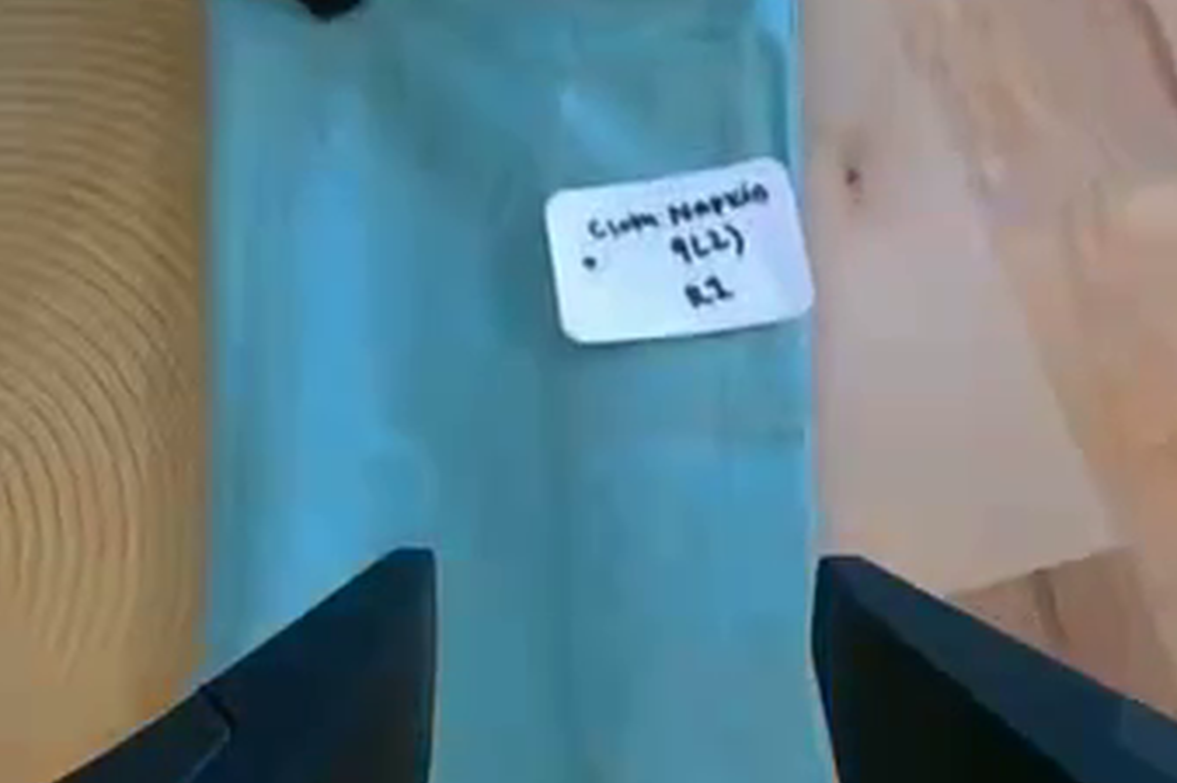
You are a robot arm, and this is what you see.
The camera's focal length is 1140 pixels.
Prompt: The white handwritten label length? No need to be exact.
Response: around 2 in

